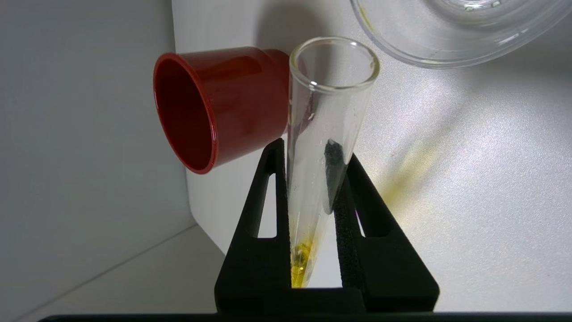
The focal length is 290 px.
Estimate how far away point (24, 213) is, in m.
0.34
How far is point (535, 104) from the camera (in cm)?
12.9
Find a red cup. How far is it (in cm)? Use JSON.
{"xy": [221, 87], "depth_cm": 17.3}
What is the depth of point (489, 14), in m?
0.13
